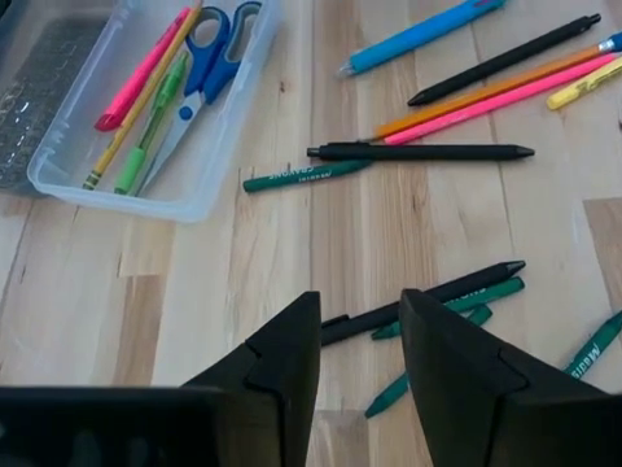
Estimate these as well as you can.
Prompt: Camera distance of the spot at pixel 338,227?
Response: around 26.9cm

Prompt: How far is the spot at pixel 56,239 from where the picture was taken?
Response: around 31.6cm

Prompt: So how far is the spot at pixel 112,379 from the spot at pixel 82,232?
Response: around 11.3cm

Prompt: What's the range from the camera to the spot at pixel 436,439?
Response: around 8.2cm

Prompt: The spot at pixel 518,218 — depth?
Response: around 24.5cm

Prompt: What's the distance to the spot at pixel 82,232 from the camera position?
Response: around 31.3cm

Prompt: What is the direct line distance between the spot at pixel 518,218 and the spot at pixel 436,439?
Response: around 19.7cm

